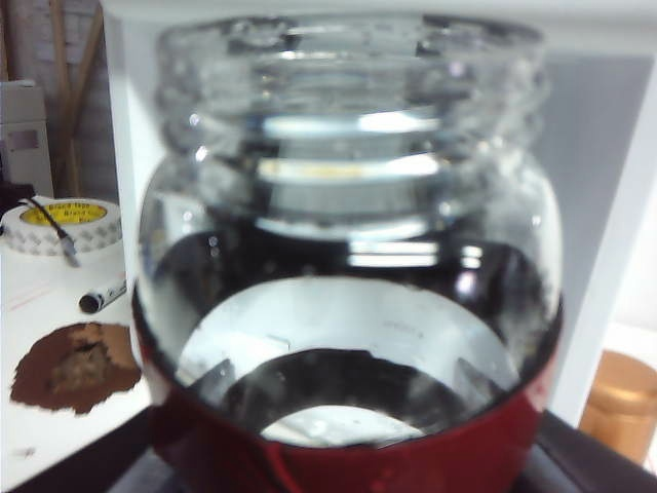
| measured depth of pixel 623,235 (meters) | 0.18 |
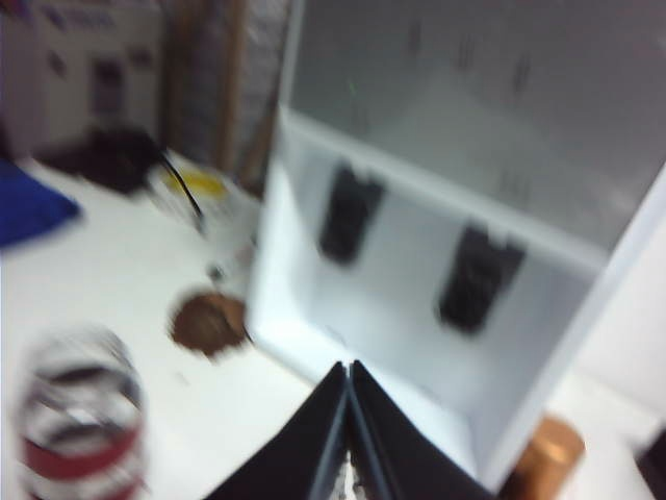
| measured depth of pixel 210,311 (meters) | 0.49 |
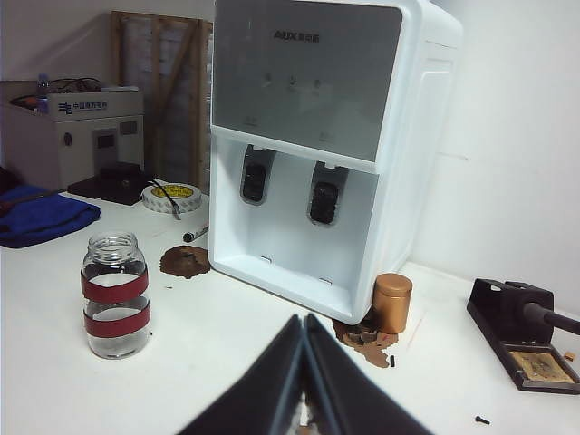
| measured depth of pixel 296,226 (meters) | 0.58 |
